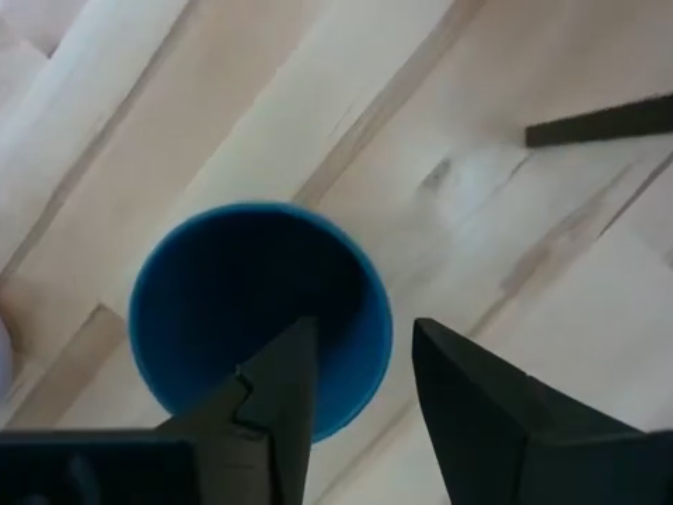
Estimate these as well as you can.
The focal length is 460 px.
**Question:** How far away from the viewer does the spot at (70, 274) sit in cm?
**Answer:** 23.2 cm from the camera.

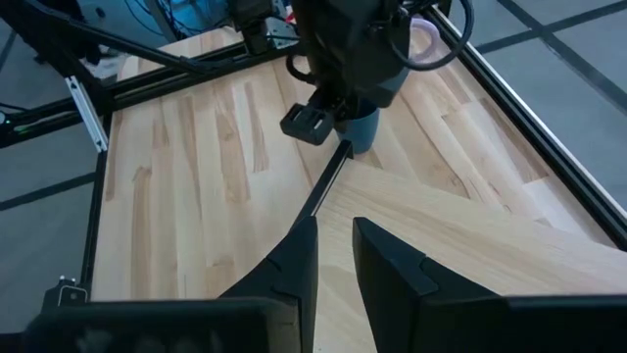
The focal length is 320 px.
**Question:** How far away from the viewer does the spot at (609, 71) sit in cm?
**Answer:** 159.8 cm from the camera.

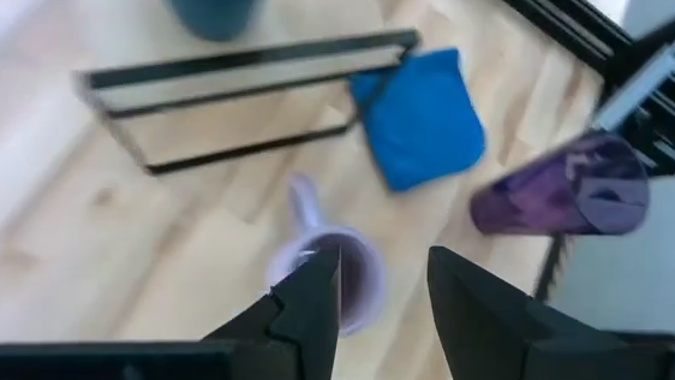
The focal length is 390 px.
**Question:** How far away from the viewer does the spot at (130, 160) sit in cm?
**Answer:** 36.3 cm from the camera.

